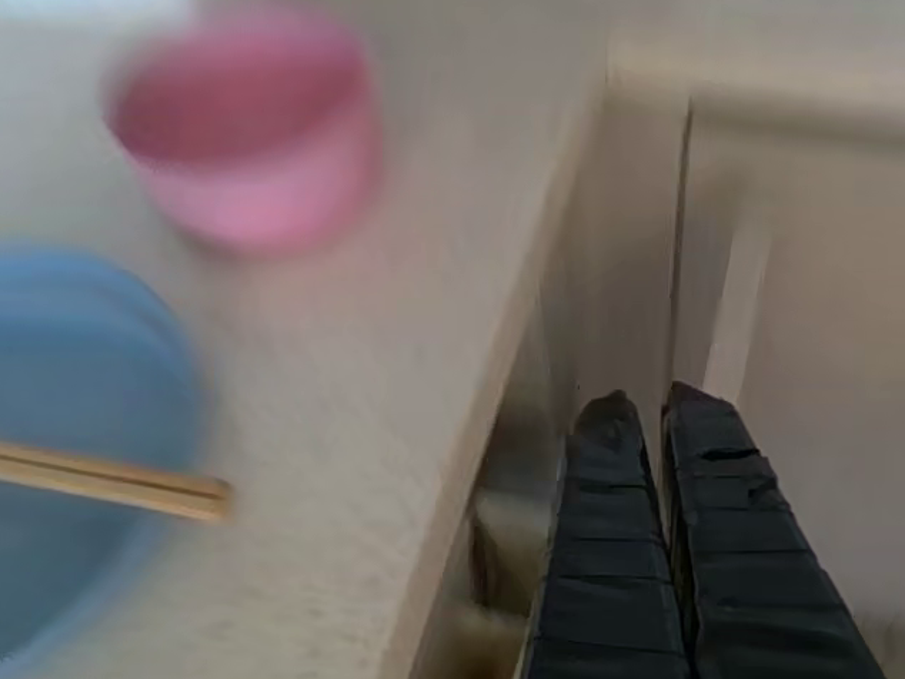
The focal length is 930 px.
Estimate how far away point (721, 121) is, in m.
0.55
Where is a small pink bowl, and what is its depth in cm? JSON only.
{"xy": [246, 127], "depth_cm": 45.4}
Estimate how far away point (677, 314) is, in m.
0.70
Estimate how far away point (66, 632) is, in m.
0.34
